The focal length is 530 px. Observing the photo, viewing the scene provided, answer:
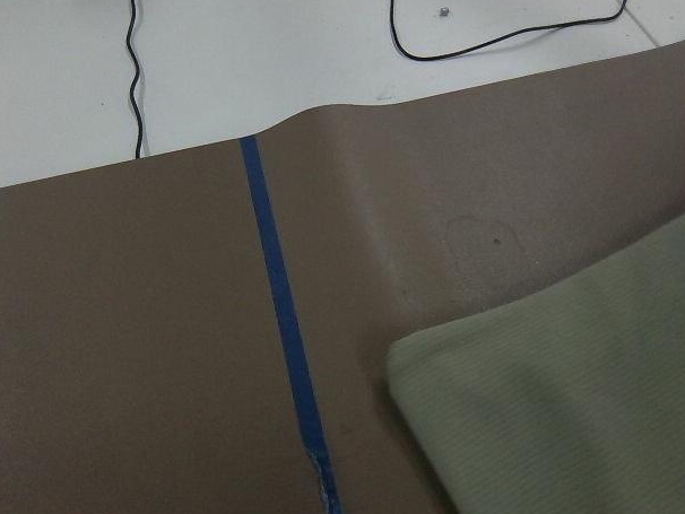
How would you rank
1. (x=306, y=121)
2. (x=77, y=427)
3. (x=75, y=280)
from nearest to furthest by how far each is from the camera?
(x=77, y=427), (x=75, y=280), (x=306, y=121)

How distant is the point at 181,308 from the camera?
275mm

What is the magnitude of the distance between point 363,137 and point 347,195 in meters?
0.046

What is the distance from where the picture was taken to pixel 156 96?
0.505m

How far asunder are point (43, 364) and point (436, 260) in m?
0.209

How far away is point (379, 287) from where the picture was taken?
0.277 metres

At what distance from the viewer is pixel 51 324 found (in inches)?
10.78

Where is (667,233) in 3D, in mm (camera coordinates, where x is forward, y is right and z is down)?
(288, 177, -13)

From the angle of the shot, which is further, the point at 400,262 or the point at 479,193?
the point at 479,193

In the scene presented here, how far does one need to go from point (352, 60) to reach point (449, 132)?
0.235 meters

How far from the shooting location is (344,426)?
242 mm

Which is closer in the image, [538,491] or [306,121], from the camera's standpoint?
[538,491]

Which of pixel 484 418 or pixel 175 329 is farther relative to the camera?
pixel 175 329

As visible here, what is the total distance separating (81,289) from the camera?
28.4 cm

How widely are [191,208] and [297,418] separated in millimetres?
139

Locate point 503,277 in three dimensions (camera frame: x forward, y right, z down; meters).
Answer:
(0.278, 0.085, 0.011)

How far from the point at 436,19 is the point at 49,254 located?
1.451ft

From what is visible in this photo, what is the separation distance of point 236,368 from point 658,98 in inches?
12.17

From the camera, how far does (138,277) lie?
0.286m

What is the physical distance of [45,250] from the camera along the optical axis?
0.975 feet

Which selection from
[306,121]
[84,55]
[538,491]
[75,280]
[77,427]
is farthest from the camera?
[84,55]

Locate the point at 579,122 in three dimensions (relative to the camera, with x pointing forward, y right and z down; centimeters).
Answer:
(33.0, 14.8, -8.4)

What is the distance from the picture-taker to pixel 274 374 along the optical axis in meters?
0.256
